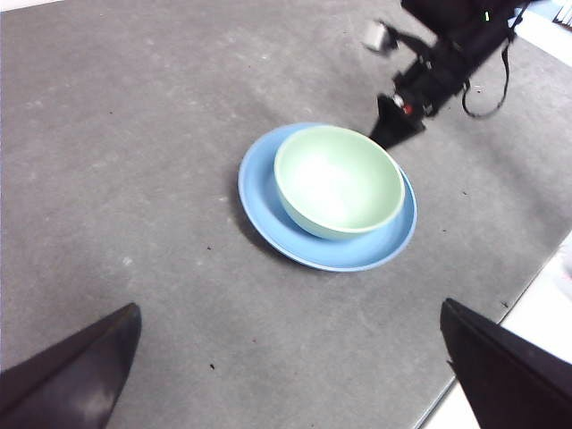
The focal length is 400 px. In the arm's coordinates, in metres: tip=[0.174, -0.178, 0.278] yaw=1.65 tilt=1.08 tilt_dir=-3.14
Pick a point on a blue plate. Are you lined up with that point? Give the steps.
Blue plate: pixel (269, 215)
Where the gripper would land if lowered straight down: below the image
Gap right in the image ~ 0.005 m
Gap up in the image ~ 0.243 m
Image right, in the arm's axes = (cos(yaw), sin(yaw)) = (cos(1.65), sin(1.65)) = (-0.079, 0.997)
Image up, in the arm's axes = (-sin(yaw), cos(yaw)) = (-0.997, -0.079)
Move = gap right * image right + gap up * image up = 0.005 * (-0.079, 0.997) + 0.243 * (-0.997, -0.079) = (-0.243, -0.014) m
Goal = tip + move = (0.174, -0.178) + (-0.243, -0.014) = (-0.069, -0.192) m
Distance to move = sqrt((-0.243)**2 + (-0.014)**2) = 0.243 m
Lined up (within 0.02 m)? 0.243 >= 0.02, so no
